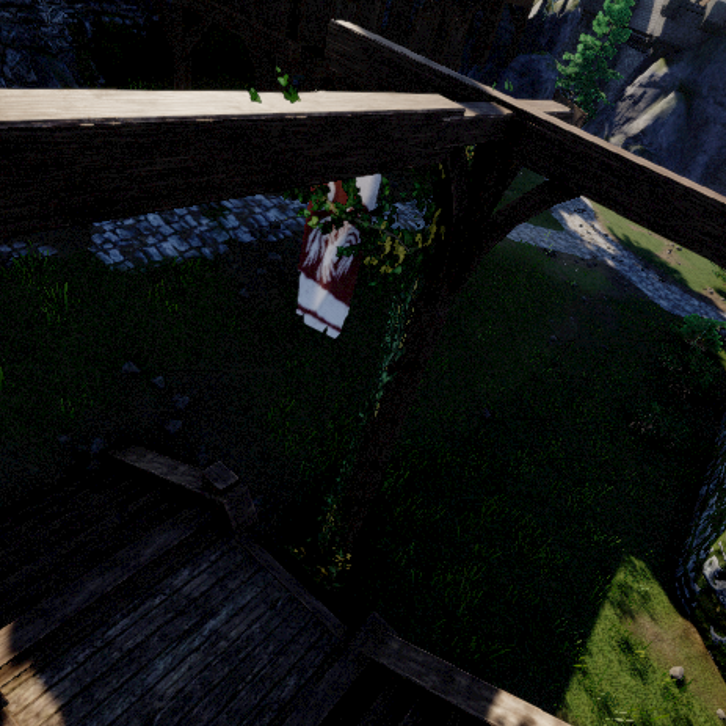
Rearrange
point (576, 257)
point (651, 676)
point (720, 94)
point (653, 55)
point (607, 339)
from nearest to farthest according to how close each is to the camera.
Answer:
1. point (651, 676)
2. point (607, 339)
3. point (576, 257)
4. point (720, 94)
5. point (653, 55)

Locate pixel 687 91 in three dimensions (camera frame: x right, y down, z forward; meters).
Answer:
(24.65, -20.27, 38.59)

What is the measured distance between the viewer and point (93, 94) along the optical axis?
1.87 meters

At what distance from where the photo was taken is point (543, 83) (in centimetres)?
2871

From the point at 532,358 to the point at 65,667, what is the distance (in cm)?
1404

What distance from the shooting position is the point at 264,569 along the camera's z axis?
623 centimetres

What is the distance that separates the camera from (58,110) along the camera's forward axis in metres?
1.69

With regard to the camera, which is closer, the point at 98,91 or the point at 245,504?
the point at 98,91

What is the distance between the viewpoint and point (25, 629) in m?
5.12

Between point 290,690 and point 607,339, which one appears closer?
point 290,690

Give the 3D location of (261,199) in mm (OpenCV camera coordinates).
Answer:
(-2439, -3912, 12941)

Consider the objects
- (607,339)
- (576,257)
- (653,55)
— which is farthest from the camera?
(653,55)

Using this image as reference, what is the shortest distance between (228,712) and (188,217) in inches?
384

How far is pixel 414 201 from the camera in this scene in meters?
18.0

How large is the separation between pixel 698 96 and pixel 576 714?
45.4 m

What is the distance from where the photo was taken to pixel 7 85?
1351cm

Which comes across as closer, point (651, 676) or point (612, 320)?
point (651, 676)

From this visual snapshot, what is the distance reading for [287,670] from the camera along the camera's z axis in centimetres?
537

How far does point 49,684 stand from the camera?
4867 millimetres

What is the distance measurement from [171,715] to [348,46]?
21.4 feet

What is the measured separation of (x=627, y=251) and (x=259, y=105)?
29.1 m

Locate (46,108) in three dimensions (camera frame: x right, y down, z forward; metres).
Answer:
(-0.95, -0.76, 1.68)

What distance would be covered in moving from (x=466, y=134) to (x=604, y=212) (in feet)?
106
